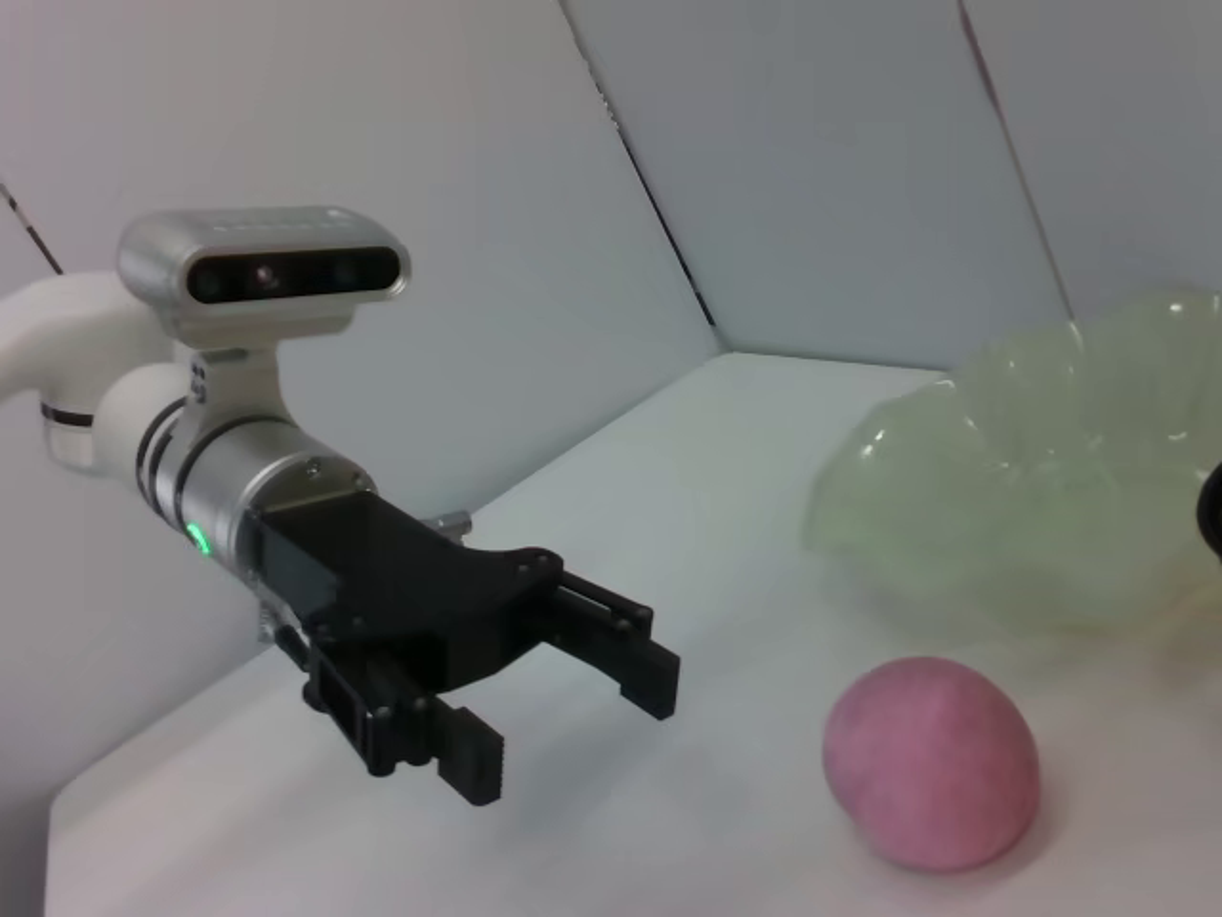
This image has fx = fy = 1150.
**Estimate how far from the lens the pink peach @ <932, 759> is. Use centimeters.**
The camera is 35.7 cm from the pink peach @ <932, 759>.

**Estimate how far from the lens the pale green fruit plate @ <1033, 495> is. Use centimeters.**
The camera is 53.9 cm from the pale green fruit plate @ <1033, 495>.

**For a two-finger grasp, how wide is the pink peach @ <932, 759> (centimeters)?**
6.5 cm, roughly.

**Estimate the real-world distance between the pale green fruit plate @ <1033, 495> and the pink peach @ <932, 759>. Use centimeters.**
Close to 21.9 cm.

